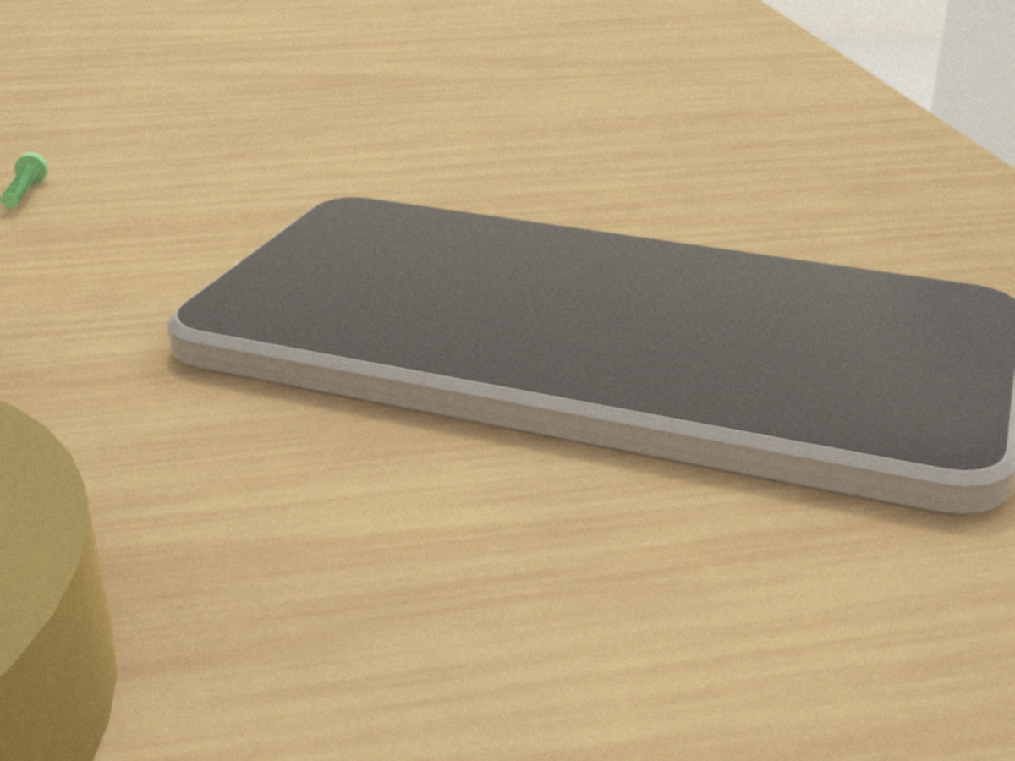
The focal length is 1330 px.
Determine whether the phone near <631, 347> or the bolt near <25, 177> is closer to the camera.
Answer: the phone
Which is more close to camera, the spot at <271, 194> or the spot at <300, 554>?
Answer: the spot at <300, 554>
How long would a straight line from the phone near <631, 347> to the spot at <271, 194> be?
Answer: 4.9in
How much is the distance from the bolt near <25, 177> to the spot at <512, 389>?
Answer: 6.2in
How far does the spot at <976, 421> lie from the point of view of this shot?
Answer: 8.3in
